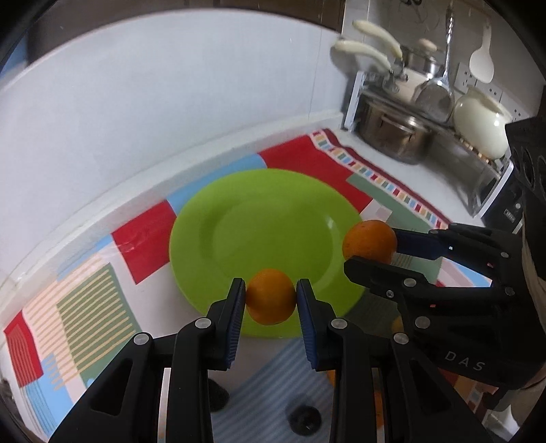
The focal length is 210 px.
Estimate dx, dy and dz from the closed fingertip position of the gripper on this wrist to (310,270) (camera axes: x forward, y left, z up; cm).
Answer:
(7.8, -4.0, -0.5)

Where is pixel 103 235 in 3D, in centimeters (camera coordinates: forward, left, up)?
(19.4, 20.2, -0.5)

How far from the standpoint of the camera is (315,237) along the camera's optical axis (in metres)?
0.23

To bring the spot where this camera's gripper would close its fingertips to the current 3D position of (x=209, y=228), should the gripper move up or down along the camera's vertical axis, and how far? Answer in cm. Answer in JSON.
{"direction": "up", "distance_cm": 3.8}

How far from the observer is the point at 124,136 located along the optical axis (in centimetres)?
16.7

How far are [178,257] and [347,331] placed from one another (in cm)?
17.0

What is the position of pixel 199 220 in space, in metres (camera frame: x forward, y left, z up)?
(0.226, 0.080, 0.012)

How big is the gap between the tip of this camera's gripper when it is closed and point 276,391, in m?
0.10

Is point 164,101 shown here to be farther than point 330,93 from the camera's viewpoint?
No

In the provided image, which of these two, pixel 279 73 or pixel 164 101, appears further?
pixel 279 73

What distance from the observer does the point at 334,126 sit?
43.4 cm

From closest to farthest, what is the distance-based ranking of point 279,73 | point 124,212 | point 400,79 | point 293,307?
1. point 293,307
2. point 124,212
3. point 279,73
4. point 400,79

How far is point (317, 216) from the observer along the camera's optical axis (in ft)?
0.83

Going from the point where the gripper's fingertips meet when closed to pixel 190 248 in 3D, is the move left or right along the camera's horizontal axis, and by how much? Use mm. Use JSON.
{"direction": "left", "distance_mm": 81}

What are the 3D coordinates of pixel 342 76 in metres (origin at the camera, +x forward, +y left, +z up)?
(0.353, -0.161, 0.345)

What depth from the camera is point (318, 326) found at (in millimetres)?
78

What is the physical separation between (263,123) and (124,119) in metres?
0.22

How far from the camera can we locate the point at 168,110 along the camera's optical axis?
187 millimetres

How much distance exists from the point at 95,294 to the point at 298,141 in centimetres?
39.1

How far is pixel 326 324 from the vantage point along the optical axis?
0.08 m

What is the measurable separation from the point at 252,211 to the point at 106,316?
0.689ft

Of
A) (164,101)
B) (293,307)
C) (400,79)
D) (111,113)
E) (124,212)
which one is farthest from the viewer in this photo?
(400,79)

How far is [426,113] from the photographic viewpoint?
292 millimetres

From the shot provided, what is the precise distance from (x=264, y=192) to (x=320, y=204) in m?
0.07

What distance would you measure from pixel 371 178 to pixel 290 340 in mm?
301

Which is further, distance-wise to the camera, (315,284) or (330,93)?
(330,93)

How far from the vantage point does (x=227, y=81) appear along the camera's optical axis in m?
0.21
